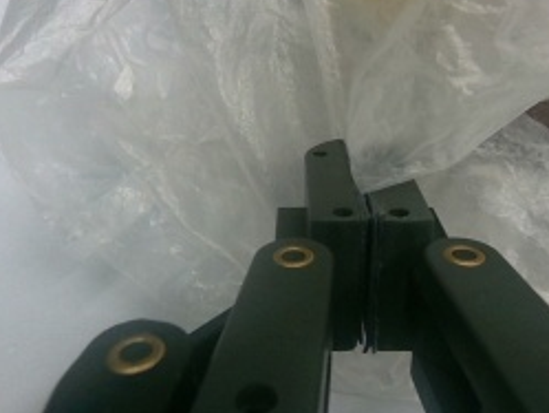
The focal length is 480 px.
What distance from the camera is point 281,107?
12.1 cm

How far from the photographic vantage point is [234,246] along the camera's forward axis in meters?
0.109

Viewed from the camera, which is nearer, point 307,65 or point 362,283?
point 362,283

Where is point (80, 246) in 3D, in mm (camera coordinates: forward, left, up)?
(106, 41, -8)

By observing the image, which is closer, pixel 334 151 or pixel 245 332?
pixel 245 332

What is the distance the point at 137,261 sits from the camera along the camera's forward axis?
0.344 feet

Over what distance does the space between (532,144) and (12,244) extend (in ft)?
0.413

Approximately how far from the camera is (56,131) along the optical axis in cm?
11.1

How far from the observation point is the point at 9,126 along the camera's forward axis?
0.358 ft

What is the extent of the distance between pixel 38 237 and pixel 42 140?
2.2 centimetres

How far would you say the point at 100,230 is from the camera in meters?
0.106

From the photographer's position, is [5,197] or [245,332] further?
[5,197]

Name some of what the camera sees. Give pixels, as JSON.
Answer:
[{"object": "film", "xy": [181, 98]}]

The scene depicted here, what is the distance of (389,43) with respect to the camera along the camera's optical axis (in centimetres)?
11.2

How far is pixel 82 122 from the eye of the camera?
0.113m

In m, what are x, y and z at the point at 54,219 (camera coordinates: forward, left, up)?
(0.108, 0.047, -0.003)

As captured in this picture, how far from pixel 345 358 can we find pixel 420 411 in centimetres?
1.9

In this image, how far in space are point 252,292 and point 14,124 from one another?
73 mm
